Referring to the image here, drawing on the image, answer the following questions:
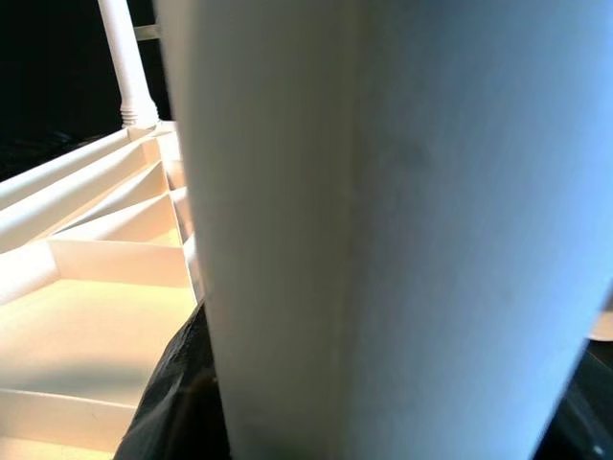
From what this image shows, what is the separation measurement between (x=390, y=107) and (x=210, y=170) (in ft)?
0.084

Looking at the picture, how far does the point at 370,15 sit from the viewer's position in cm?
4.0

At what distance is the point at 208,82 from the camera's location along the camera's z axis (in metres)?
0.049

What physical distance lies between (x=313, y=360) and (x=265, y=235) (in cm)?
2.0

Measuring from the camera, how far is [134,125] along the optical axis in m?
0.498

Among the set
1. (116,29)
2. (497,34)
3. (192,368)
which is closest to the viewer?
(497,34)

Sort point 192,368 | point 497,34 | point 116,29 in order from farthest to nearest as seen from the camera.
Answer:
point 116,29 > point 192,368 > point 497,34

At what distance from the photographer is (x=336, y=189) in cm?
4.6

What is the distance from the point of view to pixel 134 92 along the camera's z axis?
0.494 metres

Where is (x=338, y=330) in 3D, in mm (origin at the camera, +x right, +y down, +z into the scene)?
(4, 14, 53)

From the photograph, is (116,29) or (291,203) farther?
(116,29)

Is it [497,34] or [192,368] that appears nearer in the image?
[497,34]

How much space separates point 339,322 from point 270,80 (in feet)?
0.105

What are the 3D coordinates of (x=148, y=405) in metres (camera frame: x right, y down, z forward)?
(-0.025, 0.029, 0.062)

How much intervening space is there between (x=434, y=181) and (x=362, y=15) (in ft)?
0.065

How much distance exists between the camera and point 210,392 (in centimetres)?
6.3

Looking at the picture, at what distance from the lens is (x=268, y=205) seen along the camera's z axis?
1.97 inches

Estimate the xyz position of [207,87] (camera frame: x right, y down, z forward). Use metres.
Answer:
(-0.013, -0.018, 0.049)

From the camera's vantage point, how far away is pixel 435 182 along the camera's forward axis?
0.045 meters

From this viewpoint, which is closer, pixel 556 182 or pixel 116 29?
pixel 556 182

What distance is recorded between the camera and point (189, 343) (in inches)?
2.68

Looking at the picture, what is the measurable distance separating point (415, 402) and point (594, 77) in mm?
48
